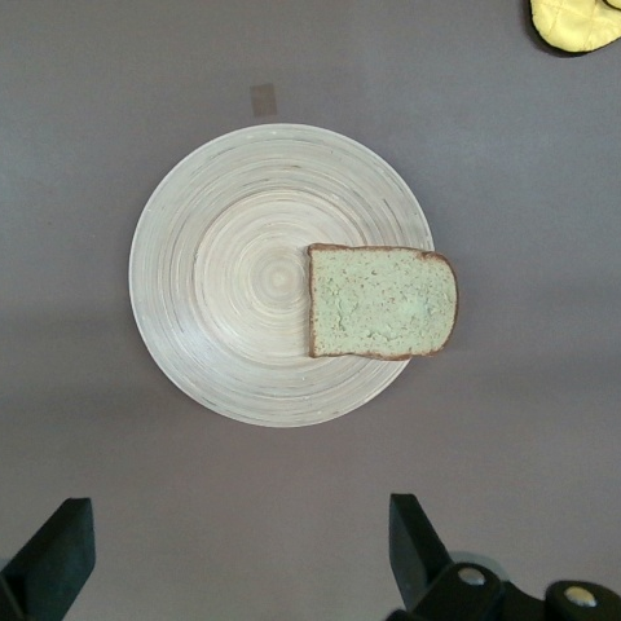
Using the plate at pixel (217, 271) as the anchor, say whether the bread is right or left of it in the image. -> Right.
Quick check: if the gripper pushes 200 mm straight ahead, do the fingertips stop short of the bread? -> Yes.
